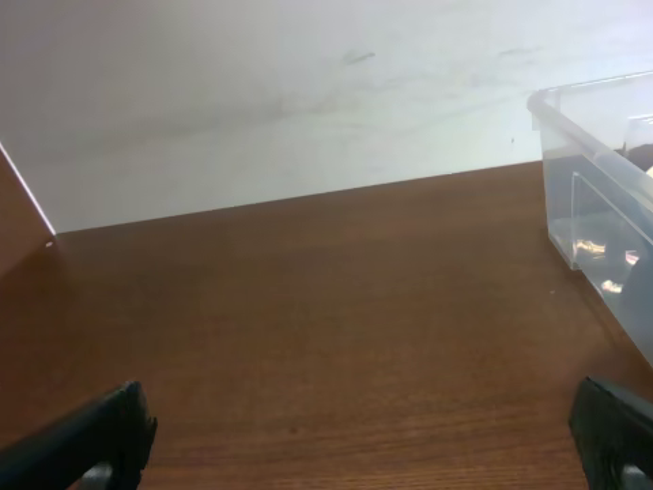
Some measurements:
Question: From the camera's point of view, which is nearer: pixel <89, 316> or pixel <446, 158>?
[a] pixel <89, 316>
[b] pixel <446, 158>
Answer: a

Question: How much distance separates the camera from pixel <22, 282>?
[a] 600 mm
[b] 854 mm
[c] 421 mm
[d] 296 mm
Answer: a

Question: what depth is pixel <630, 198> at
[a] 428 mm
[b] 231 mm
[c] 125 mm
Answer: b

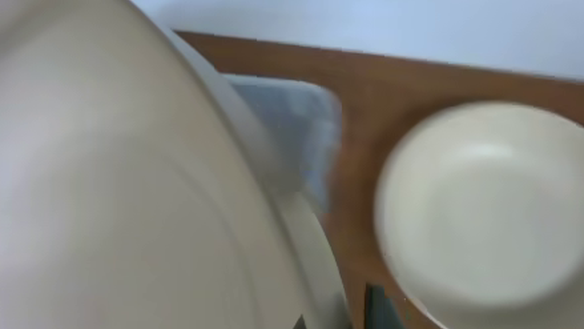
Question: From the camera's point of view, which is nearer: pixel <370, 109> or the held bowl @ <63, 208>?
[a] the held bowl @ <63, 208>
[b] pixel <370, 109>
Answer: a

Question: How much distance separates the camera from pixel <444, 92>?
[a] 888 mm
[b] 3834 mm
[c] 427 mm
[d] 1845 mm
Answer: c

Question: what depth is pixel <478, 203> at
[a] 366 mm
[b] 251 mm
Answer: a

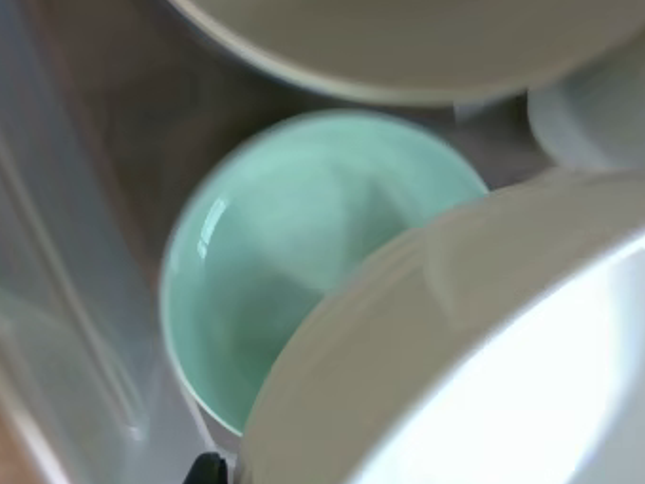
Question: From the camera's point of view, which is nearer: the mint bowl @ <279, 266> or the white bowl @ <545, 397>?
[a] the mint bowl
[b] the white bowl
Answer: b

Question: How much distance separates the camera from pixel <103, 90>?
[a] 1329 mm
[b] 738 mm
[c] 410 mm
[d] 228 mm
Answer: d

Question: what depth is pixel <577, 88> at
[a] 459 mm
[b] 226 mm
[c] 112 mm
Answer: b

